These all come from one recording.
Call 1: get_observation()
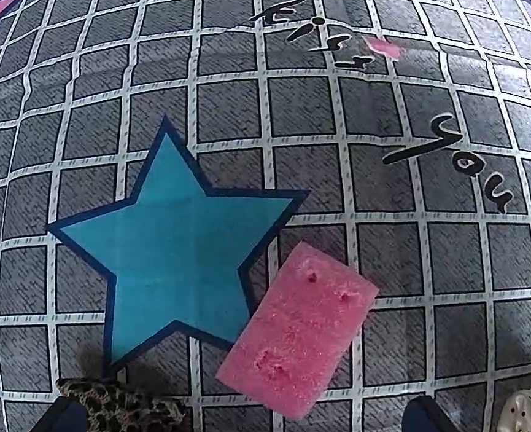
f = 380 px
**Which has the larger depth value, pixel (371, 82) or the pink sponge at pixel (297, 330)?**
Pixel (371, 82)

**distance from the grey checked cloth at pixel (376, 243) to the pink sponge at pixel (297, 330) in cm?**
About 6.2 cm

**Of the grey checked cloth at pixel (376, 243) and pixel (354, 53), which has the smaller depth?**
The grey checked cloth at pixel (376, 243)

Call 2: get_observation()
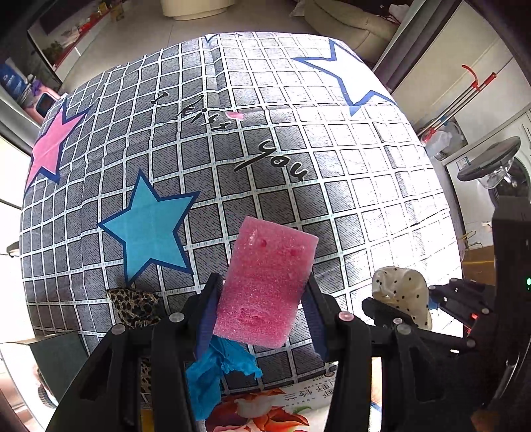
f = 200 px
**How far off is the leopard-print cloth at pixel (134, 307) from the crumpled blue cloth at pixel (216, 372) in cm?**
About 10.2 cm

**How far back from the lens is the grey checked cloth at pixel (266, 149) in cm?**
About 22.7 cm

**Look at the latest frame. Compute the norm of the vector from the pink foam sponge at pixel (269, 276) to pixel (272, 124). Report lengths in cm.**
About 20.5 cm

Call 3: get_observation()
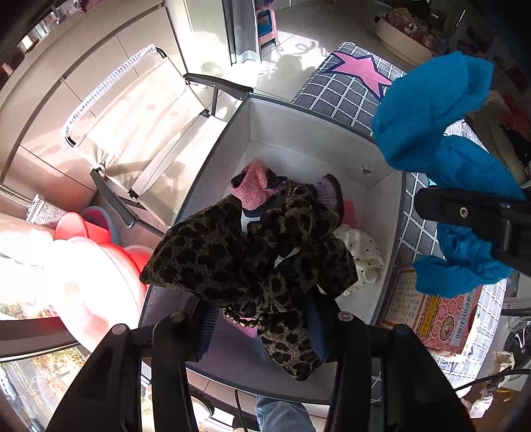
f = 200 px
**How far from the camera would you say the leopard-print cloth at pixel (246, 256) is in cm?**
About 9.0 cm

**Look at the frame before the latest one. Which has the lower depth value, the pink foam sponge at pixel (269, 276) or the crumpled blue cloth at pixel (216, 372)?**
The pink foam sponge

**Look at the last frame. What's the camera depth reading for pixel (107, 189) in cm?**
About 41.7 cm

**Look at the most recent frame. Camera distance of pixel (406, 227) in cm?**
About 26.6 cm

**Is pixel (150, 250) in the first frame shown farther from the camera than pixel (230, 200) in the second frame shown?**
No

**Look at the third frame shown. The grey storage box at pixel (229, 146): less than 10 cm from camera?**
No

